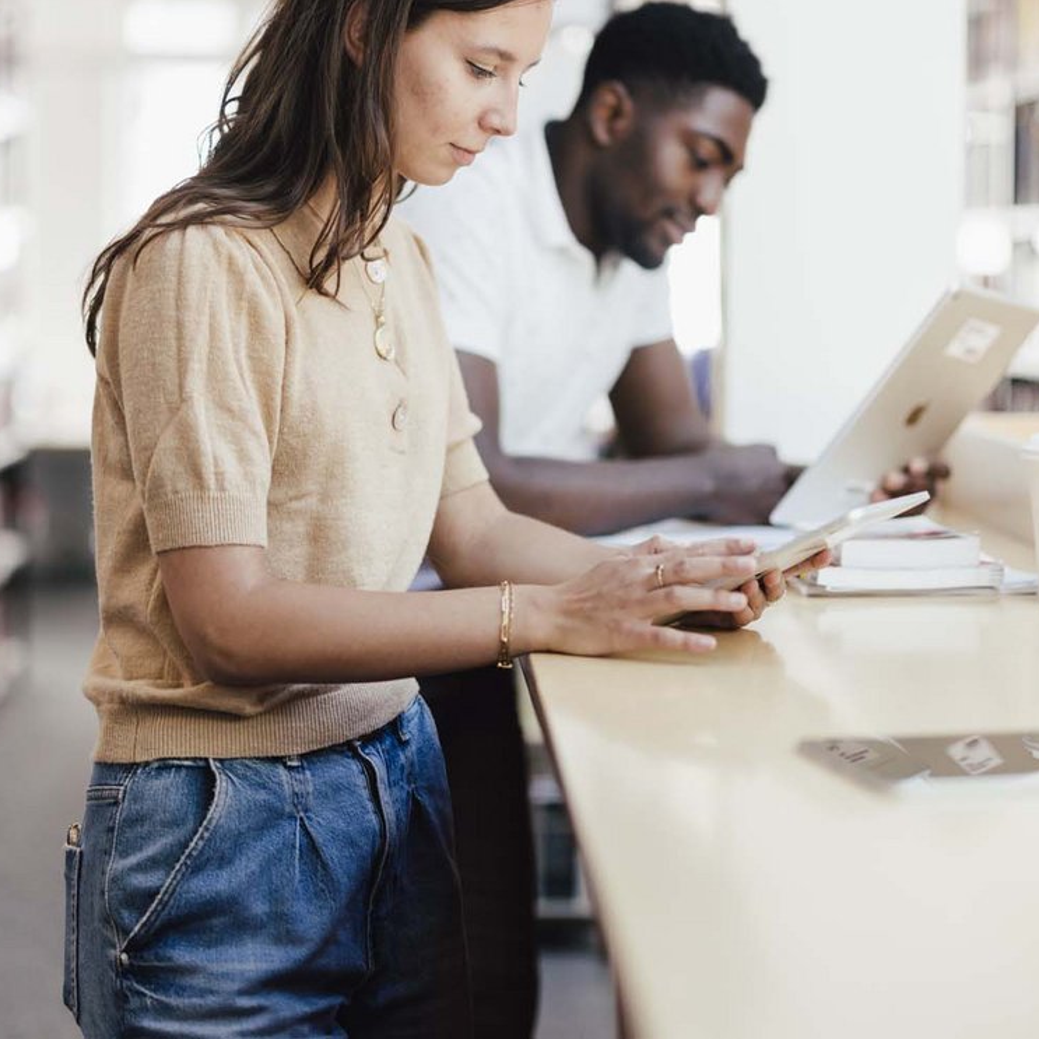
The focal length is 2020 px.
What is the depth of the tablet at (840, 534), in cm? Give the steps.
Opposite edges: (756, 569), (925, 491)
Real size ≈ 14.0 cm
Size in the image = √((925 - 756)² + (569 - 491)²) = 186 px
Depth = focal length × real size / size in the image = 2020 × 14.0 / 186 = 152.0 cm
